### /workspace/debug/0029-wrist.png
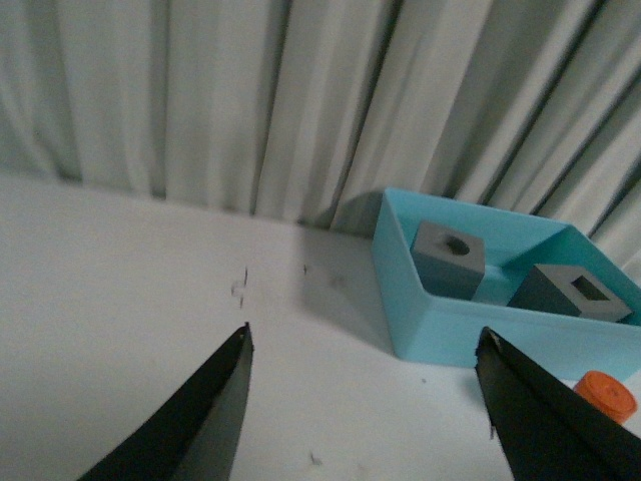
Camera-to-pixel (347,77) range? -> ~49.2 centimeters
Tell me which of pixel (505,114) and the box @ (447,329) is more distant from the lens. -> pixel (505,114)
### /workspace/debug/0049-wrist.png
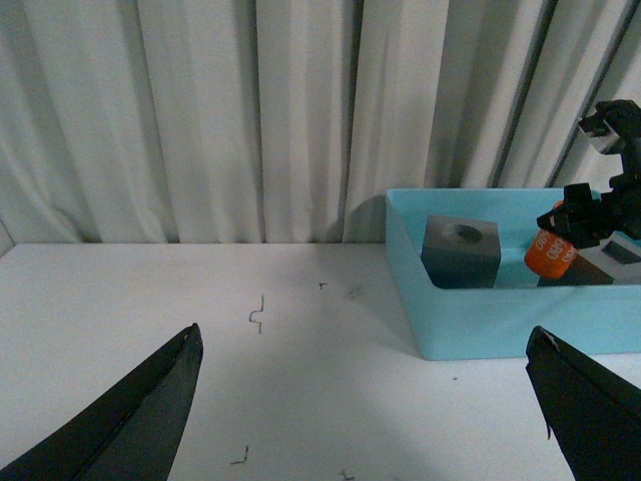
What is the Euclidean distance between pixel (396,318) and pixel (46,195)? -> ~51.6 centimeters
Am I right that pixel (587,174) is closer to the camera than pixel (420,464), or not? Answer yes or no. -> no
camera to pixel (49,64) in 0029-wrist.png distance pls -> ~48.6 centimeters
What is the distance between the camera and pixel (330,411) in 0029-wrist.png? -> ~37.5 centimeters
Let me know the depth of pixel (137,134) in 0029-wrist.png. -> ~53.3 centimeters
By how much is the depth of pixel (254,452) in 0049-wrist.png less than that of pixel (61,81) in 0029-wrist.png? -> 15.6 centimeters
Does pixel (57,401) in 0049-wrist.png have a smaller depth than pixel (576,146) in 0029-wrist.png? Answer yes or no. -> yes
